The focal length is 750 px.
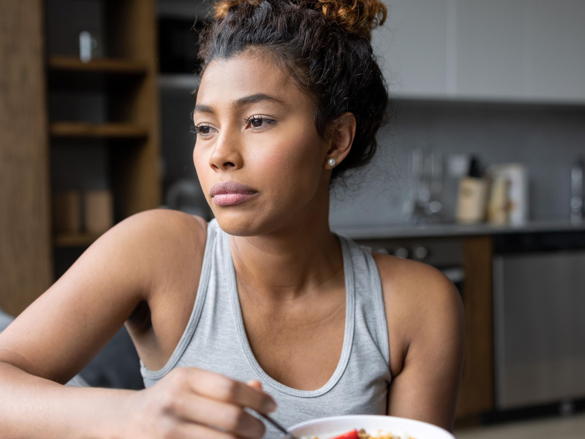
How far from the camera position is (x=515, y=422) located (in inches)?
141

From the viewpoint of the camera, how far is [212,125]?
925 millimetres

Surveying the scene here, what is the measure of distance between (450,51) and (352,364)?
310 centimetres

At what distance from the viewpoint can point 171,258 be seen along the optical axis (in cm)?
99

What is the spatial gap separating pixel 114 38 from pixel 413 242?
1.59 metres

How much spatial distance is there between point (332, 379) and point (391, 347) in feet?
0.33

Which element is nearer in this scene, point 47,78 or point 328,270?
point 328,270

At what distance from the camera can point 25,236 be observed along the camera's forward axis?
2634mm

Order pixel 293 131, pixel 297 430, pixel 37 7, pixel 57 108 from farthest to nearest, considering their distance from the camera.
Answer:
pixel 57 108 > pixel 37 7 > pixel 293 131 > pixel 297 430

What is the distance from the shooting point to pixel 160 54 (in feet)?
10.5

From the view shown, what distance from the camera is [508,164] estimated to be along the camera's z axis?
4.39m

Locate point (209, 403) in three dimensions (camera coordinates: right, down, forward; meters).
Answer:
(-0.06, 0.13, 0.53)

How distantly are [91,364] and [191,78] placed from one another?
77.5 inches

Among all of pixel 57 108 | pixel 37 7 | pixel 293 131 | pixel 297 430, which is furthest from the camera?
pixel 57 108

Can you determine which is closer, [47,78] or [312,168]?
[312,168]

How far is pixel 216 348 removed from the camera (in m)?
0.97

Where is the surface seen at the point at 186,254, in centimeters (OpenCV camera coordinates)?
(-15, 5, 102)

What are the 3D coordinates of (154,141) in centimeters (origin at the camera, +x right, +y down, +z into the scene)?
(-54, -31, 288)

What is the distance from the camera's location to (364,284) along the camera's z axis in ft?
3.47

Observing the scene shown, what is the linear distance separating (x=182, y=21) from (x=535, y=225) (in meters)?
1.86

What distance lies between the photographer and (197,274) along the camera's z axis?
1023 millimetres

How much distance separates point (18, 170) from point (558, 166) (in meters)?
3.25
